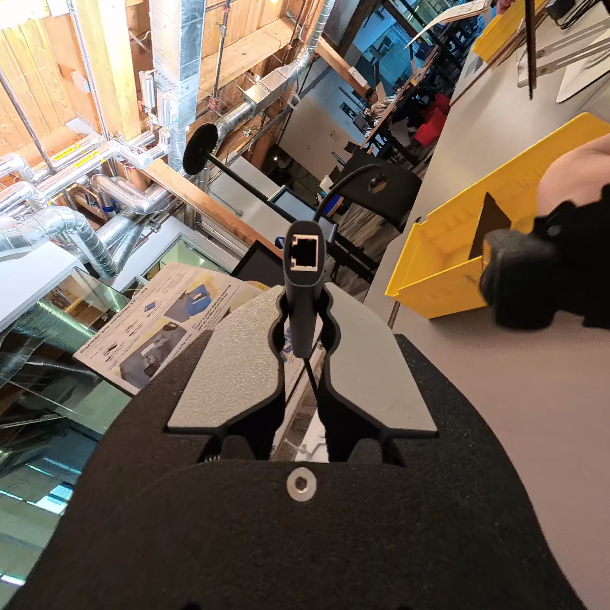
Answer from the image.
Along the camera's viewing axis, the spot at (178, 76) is 232 centimeters out.
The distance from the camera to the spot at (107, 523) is 4 centimeters.
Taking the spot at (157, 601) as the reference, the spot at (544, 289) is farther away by 8 centimeters.
